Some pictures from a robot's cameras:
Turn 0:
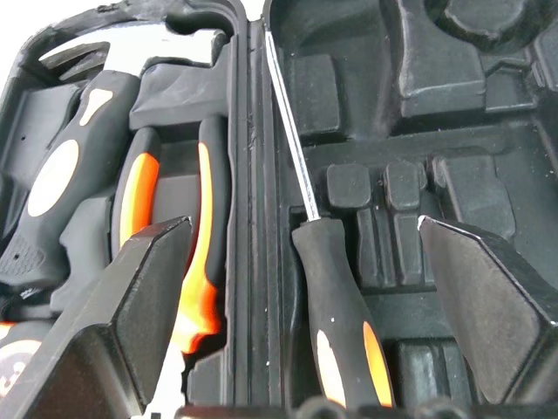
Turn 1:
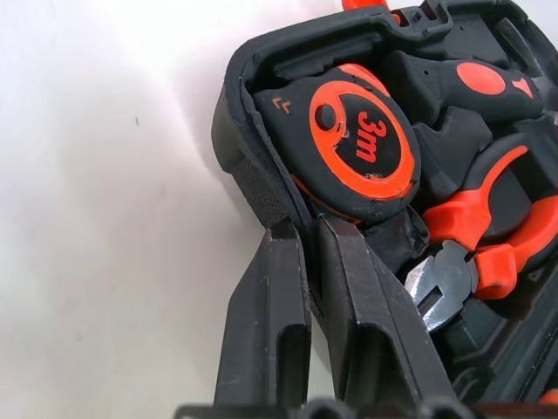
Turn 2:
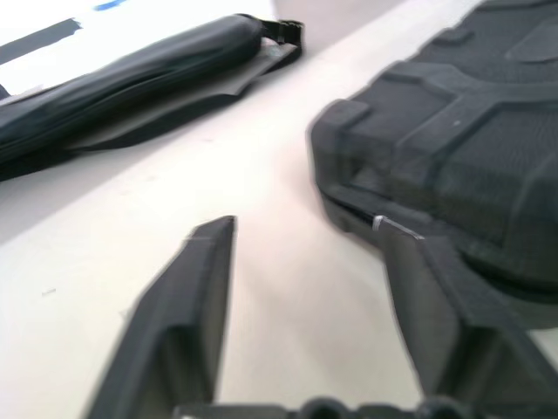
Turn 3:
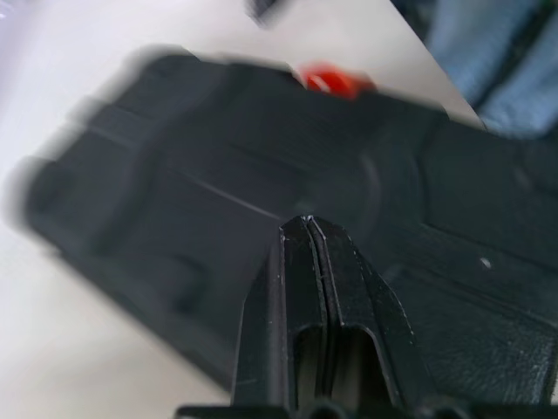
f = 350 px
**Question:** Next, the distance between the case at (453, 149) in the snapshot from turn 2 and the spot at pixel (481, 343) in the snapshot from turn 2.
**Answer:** 7.6 cm

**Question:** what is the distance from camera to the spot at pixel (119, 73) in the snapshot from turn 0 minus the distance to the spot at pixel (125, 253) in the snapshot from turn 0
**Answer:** 10.6 cm behind.

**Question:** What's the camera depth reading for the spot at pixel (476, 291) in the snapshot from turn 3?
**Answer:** Depth: 11.3 cm.

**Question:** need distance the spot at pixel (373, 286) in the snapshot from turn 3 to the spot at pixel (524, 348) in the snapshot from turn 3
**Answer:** It comes to 7.1 cm.

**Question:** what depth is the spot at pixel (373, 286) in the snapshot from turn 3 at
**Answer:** 6.6 cm, roughly.

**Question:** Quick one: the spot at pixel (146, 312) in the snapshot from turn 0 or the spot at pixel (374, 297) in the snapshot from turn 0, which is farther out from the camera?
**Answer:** The farther one is the spot at pixel (374, 297) in the snapshot from turn 0.

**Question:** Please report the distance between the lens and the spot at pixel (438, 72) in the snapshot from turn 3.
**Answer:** 27.6 cm from the camera.

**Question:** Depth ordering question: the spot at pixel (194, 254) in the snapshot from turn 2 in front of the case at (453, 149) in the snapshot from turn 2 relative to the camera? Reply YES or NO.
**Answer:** YES

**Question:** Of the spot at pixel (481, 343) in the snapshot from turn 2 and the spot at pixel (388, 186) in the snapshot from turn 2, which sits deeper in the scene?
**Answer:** The spot at pixel (388, 186) in the snapshot from turn 2, I'd say.

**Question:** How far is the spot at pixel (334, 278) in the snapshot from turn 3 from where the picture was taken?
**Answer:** Its depth is about 6.5 cm.

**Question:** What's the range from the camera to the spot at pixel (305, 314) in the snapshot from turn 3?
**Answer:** Approximately 5.8 cm.

